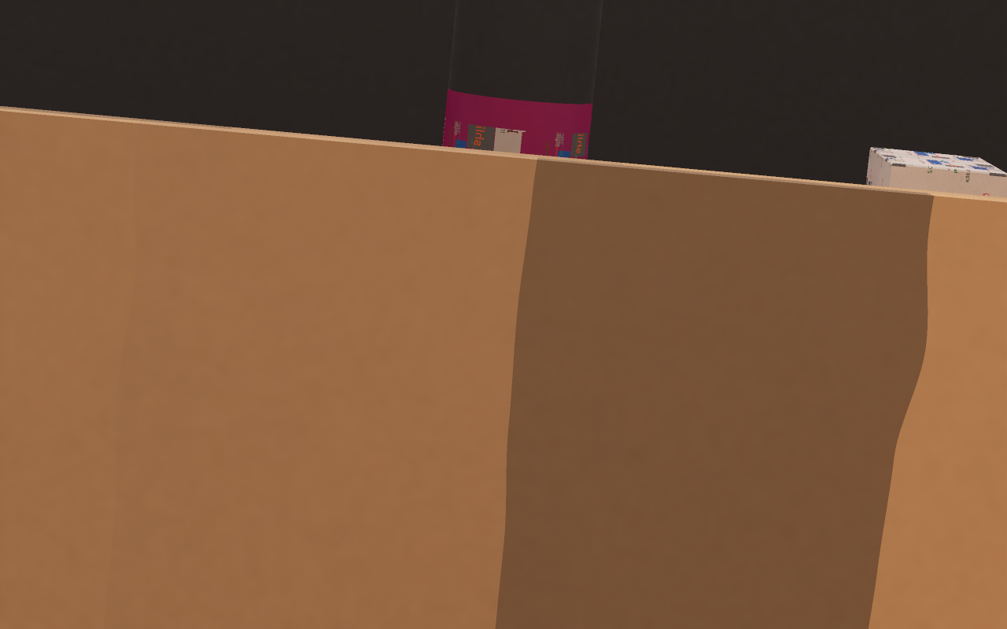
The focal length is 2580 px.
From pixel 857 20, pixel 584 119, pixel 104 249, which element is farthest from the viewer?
pixel 857 20

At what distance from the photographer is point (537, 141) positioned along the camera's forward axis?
1.522 meters

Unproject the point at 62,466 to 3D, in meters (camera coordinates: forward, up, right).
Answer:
(0.990, -0.058, -0.169)

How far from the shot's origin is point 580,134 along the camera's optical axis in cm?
154.2

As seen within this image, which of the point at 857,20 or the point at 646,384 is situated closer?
the point at 646,384

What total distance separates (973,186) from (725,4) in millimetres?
746

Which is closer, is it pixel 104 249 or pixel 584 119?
pixel 104 249

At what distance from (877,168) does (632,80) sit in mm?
686

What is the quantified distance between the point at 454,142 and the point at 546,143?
0.187 ft

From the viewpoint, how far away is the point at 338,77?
2034mm

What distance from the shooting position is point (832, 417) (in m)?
1.007

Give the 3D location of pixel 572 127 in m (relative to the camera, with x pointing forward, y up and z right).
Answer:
(1.533, 0.111, 0.041)

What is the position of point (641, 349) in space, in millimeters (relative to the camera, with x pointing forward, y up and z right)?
(998, -14, 53)

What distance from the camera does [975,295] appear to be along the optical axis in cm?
100.4

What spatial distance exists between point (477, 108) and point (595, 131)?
21.13 inches

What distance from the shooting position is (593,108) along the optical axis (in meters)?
2.051

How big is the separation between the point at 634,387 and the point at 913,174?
1.231 ft

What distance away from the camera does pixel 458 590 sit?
1008mm

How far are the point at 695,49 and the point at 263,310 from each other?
1.111 m

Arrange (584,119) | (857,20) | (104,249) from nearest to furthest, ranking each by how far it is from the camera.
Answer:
(104,249) → (584,119) → (857,20)

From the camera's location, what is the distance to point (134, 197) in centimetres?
97.6

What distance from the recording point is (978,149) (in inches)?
81.79
